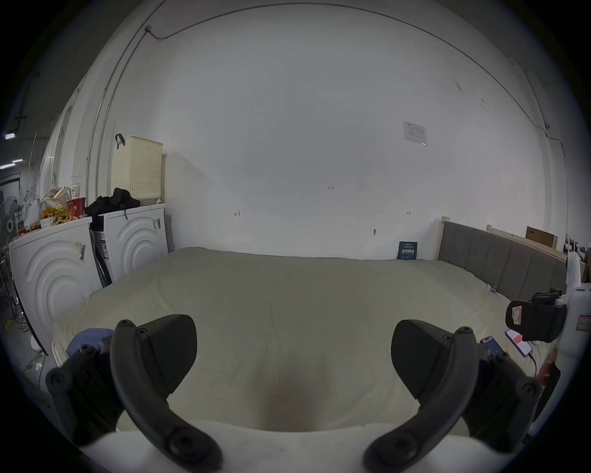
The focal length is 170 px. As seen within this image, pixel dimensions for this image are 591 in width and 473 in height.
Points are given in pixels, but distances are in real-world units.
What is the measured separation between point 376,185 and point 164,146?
1.736 m

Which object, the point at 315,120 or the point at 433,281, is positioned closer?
the point at 433,281

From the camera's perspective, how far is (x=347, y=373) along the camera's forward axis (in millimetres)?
317

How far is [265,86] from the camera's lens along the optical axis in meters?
0.960

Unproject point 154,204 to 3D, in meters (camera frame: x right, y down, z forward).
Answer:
(-1.013, -0.232, 0.967)

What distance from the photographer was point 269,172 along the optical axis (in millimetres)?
1111

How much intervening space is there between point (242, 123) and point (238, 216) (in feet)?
2.237

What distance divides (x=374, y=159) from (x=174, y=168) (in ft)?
5.007

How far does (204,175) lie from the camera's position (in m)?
1.133

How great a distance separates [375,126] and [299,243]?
1.002m

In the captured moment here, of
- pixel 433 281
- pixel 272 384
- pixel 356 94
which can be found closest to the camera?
pixel 272 384

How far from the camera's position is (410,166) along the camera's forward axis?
3.401 feet

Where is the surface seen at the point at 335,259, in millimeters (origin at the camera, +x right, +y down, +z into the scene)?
(258, 144, 1116)

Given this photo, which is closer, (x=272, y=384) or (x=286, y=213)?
(x=272, y=384)

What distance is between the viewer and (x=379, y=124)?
0.985 meters

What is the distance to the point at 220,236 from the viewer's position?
122.7 centimetres

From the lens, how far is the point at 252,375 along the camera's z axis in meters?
0.307

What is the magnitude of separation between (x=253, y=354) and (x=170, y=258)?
915mm

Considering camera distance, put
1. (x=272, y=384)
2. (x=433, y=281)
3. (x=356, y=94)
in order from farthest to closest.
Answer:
1. (x=356, y=94)
2. (x=433, y=281)
3. (x=272, y=384)

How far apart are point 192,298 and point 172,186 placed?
107.1 cm

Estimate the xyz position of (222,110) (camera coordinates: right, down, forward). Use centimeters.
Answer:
(-55.6, -95.8, 101.5)

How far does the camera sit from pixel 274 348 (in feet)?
1.300
